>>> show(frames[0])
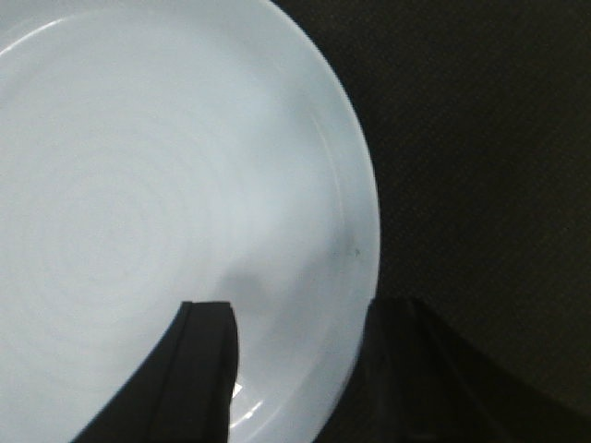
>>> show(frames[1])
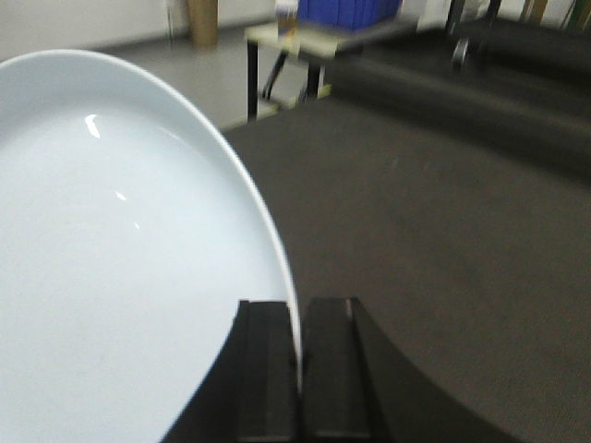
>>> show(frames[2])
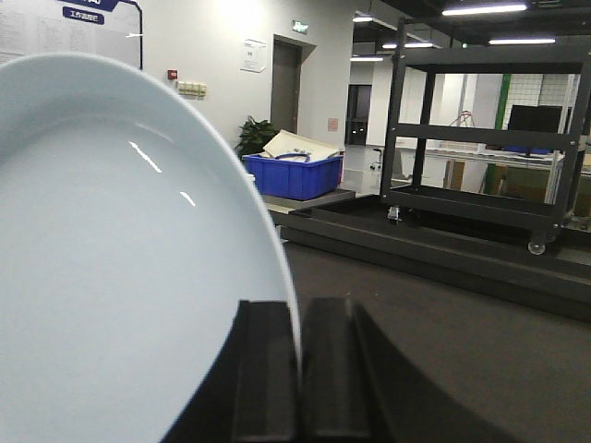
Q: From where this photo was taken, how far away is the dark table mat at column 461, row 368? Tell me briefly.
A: Somewhere near 717 mm.
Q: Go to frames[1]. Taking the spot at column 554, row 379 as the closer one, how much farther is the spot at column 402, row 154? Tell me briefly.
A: The gap is 403 mm.
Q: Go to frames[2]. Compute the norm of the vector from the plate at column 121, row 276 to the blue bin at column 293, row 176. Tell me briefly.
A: 1687 mm or so.
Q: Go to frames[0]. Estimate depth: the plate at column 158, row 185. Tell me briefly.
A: Close to 153 mm.
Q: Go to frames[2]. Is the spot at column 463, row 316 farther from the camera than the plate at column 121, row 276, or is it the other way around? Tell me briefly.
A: The spot at column 463, row 316, it's more distant.
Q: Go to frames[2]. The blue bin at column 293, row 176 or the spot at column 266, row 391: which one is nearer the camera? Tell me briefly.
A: The spot at column 266, row 391 is the nearer one.
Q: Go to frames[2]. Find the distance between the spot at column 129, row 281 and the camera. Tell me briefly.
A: Roughly 163 mm.
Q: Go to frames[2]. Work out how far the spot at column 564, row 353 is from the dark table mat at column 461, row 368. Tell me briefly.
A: Looks like 194 mm.
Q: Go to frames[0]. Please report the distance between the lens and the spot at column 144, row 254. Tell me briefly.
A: It's roughly 153 mm from the lens.
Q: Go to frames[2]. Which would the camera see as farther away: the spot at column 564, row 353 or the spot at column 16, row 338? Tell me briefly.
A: The spot at column 564, row 353 is further away.
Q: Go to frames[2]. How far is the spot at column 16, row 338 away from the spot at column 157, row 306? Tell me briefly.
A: Best guess: 52 mm.
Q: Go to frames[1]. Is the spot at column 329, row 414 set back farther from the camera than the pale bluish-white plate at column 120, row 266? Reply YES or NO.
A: NO
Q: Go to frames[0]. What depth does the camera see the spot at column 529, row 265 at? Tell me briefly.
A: Depth: 144 mm.
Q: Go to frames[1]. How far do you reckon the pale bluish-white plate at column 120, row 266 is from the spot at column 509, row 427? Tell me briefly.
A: Roughly 424 mm.
